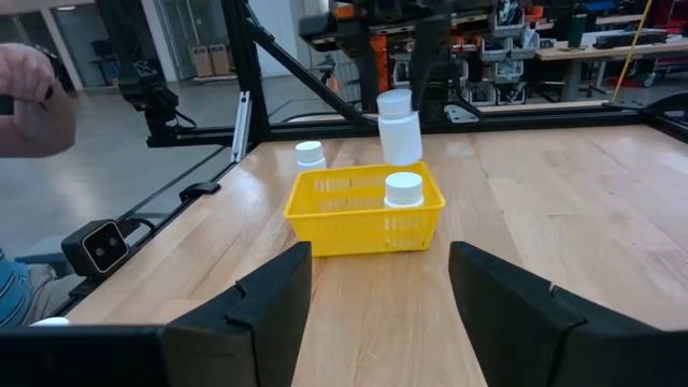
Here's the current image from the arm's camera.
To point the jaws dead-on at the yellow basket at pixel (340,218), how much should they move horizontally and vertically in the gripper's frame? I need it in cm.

Left: 1.6 cm; down: 7.9 cm.

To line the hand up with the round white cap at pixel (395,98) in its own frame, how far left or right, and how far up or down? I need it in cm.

Right: 3.6 cm; up: 2.5 cm.

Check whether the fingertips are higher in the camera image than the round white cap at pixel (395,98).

No.

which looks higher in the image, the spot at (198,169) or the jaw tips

The spot at (198,169).

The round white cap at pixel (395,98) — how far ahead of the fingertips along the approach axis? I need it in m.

~0.250 m.

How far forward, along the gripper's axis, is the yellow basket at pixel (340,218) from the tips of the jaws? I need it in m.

~0.200 m.

